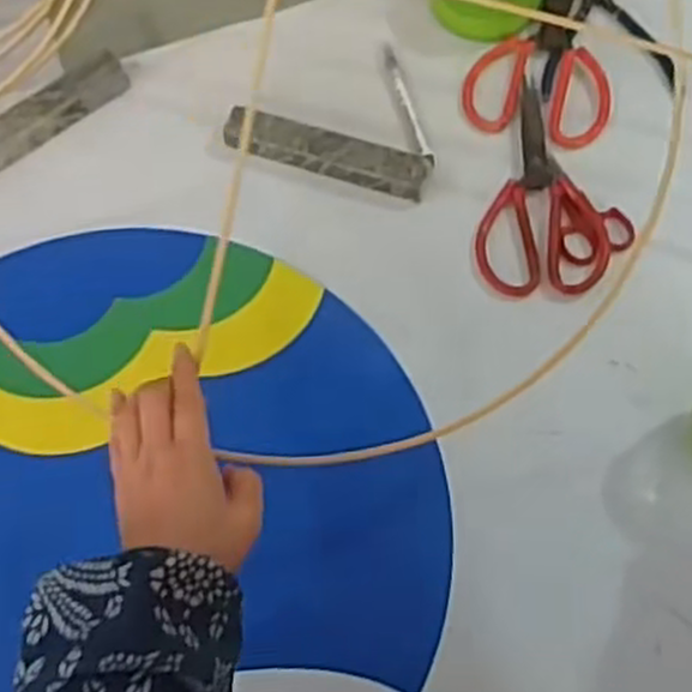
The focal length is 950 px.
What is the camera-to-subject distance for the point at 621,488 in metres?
0.717

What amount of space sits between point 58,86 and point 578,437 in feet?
1.754

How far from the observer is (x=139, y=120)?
0.864 meters

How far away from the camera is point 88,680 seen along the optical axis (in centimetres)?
47.2

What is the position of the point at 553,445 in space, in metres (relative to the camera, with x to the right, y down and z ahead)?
(0.159, 0.076, 0.730)

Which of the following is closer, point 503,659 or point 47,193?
point 503,659

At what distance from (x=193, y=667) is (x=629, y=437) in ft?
1.290

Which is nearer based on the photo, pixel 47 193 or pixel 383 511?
pixel 383 511

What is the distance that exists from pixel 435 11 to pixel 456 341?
0.335 metres

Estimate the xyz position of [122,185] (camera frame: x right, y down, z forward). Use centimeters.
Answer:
(-20.3, -14.6, 86.6)

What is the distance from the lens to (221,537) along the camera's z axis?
536 mm

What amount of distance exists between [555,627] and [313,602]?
175mm

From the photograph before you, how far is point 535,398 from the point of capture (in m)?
0.738

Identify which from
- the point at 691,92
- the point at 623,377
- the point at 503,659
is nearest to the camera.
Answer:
the point at 503,659

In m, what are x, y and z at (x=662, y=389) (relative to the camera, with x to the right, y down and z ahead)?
(0.244, 0.034, 0.738)

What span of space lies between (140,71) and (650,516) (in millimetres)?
577

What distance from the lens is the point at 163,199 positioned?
2.855 feet

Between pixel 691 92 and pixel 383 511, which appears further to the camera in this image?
pixel 691 92

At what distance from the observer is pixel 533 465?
72.4cm

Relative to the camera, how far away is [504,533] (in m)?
0.700

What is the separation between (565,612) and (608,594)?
0.113 feet

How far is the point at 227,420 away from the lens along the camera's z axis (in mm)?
726

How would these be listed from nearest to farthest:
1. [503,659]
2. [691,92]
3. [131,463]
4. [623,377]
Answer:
[131,463] < [503,659] < [623,377] < [691,92]
